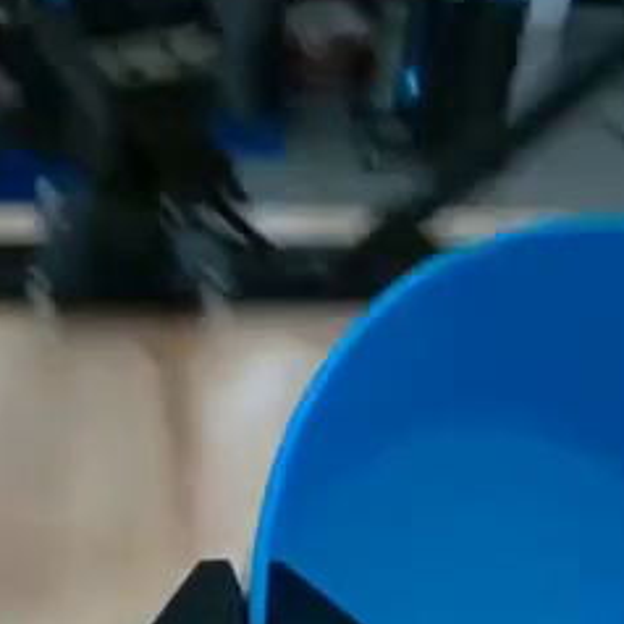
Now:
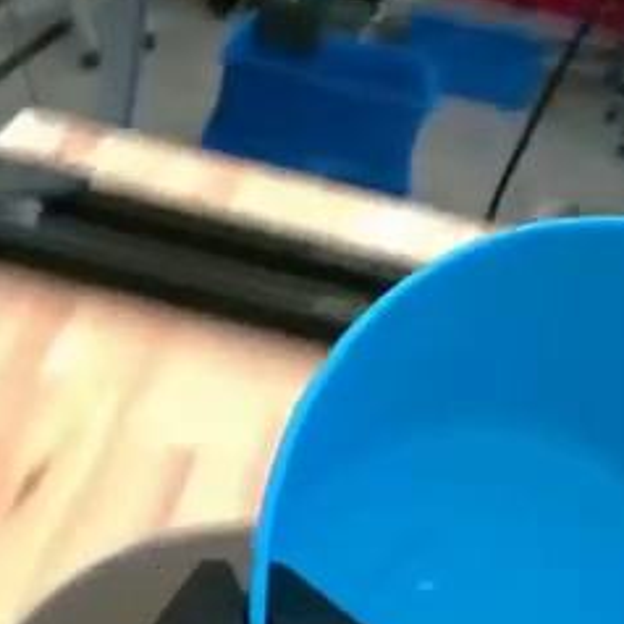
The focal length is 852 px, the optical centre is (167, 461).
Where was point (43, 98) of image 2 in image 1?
out of view
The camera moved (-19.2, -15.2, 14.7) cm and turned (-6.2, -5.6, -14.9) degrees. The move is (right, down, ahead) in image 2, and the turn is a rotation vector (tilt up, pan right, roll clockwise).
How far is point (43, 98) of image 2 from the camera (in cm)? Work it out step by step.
In image 1: out of view, so can't triangulate
Depth by eye ≈ 275.0 cm
